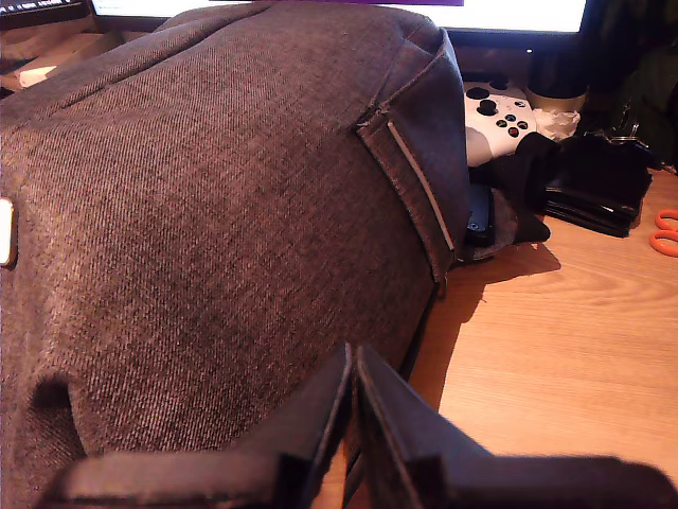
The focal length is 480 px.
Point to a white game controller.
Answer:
(499, 117)

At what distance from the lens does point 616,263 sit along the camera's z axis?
1.353 feet

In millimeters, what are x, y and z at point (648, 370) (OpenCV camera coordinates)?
(213, 80, 339)

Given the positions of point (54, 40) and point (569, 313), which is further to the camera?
point (54, 40)

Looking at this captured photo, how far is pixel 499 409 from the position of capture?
0.321 m

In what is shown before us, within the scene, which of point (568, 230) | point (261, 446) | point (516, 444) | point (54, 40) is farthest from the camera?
point (54, 40)

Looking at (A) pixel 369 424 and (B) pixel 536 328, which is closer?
(A) pixel 369 424

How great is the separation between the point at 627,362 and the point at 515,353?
0.078 meters

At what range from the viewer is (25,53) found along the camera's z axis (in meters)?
0.638

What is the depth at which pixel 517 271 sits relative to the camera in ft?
1.350

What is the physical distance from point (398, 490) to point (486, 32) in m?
0.451

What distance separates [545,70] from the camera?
46.0 centimetres

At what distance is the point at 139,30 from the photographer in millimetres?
567

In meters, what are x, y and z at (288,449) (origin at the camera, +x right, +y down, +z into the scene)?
(-0.009, 0.032, 0.079)

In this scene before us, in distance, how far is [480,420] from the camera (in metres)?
0.315

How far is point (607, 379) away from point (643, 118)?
27.5 centimetres

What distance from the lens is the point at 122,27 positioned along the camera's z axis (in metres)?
0.568

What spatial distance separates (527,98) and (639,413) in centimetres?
31.7
